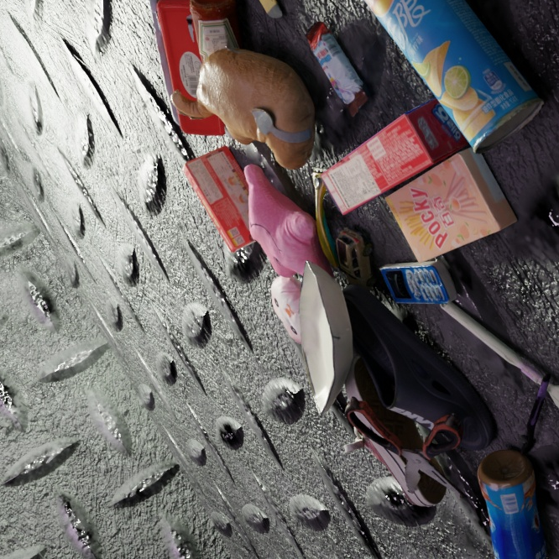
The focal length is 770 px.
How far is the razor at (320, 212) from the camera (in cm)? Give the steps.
Opposite edges: (316, 168), (332, 267)
Real span across the view ≈ 12.7 cm
Span in the image = √((332 - 316)² + (267 - 168)²) = 100 px
Distance from the camera = focal length × real span / span in the image = 770 × 12.7 / 100 = 97.8 cm
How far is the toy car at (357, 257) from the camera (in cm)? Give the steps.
Opposite edges: (351, 228), (355, 283)
Real span across the view ≈ 7.0 cm
Span in the image = √((355 - 351)² + (283 - 228)²) = 55 px
Distance from the camera = focal length × real span / span in the image = 770 × 7.0 / 55 = 98.0 cm
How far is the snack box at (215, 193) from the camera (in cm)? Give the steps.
Opposite edges: (202, 155), (251, 243)
Real span across the view ≈ 15.4 cm
Span in the image = √((251 - 202)² + (243 - 155)²) = 101 px
Distance from the camera = focal length × real span / span in the image = 770 × 15.4 / 101 = 117.4 cm
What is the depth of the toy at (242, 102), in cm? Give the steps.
Opposite edges: (174, 91), (307, 162)
Real span across the view ≈ 18.6 cm
Span in the image = √((307 - 174)² + (162 - 91)²) = 151 px
Distance from the camera = focal length × real span / span in the image = 770 × 18.6 / 151 = 94.8 cm
